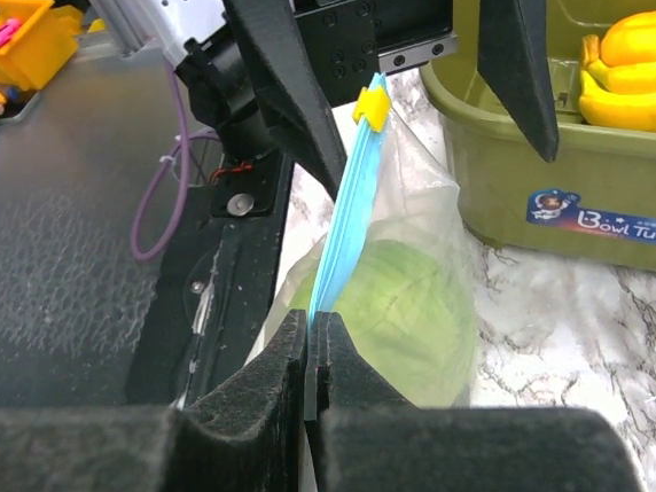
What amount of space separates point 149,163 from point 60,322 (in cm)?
21.7

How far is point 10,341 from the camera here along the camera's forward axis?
504mm

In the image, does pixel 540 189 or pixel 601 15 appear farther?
pixel 601 15

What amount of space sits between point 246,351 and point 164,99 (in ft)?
1.369

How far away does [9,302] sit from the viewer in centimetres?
53.7

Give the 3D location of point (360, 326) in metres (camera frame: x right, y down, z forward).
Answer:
(0.012, 0.030, 0.184)

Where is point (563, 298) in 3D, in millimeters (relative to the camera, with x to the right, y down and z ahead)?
(190, 42, 394)

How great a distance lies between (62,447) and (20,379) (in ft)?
1.750

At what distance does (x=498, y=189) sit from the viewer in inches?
13.75

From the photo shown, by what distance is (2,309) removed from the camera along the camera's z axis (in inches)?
20.99

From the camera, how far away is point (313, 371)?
10.5 cm

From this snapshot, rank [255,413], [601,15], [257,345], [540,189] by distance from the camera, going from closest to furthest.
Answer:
[255,413] < [540,189] < [257,345] < [601,15]

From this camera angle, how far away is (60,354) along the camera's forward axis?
0.478 metres

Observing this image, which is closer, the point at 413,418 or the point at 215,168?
the point at 413,418

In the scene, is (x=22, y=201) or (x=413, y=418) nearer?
(x=413, y=418)

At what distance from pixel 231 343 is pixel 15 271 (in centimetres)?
29.8

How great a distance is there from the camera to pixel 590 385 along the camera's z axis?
1.156ft

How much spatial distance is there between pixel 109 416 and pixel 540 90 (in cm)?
19.8

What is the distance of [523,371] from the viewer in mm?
369

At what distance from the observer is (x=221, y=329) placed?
1.487ft

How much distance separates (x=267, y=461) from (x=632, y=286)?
0.415 metres

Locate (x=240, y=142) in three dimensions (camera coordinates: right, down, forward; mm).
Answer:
(-94, -111, 538)

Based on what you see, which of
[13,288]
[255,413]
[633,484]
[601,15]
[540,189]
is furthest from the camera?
[13,288]
